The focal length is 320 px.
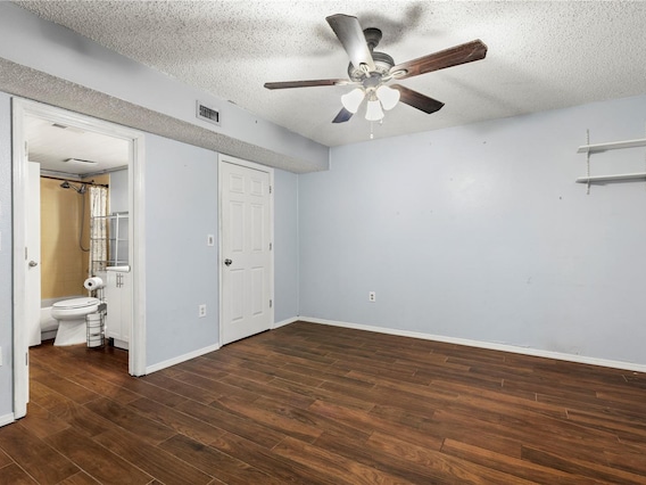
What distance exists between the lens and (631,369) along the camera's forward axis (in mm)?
2795

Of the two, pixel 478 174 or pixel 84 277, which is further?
pixel 84 277

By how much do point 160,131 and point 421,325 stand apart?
11.5 feet

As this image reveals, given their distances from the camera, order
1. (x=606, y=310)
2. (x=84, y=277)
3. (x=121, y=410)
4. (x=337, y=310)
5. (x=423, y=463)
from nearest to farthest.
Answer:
(x=423, y=463) < (x=121, y=410) < (x=606, y=310) < (x=337, y=310) < (x=84, y=277)

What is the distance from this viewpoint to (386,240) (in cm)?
415

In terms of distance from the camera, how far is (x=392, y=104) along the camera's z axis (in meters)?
2.03

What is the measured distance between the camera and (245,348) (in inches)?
143

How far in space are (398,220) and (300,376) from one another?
224 cm

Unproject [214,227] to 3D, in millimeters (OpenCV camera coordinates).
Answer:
(-1217, -172, 3660)

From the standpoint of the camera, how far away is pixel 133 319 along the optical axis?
297 cm

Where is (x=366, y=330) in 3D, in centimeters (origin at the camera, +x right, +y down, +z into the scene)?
(60, 119, 425)

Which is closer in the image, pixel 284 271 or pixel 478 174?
pixel 478 174

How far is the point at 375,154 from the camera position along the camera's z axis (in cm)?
423

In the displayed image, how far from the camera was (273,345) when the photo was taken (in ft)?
12.3

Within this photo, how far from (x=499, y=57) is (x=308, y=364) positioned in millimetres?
3035

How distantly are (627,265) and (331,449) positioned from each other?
3.14 meters

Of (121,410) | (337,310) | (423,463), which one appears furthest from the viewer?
(337,310)

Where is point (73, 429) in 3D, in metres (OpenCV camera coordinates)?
(-1.60, 1.21, 2.14)

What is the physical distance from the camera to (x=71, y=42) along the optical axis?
209 cm

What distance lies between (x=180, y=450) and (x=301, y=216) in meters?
3.45

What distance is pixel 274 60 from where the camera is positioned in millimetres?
2354

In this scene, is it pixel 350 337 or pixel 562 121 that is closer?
pixel 562 121

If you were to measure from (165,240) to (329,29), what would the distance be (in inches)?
92.9
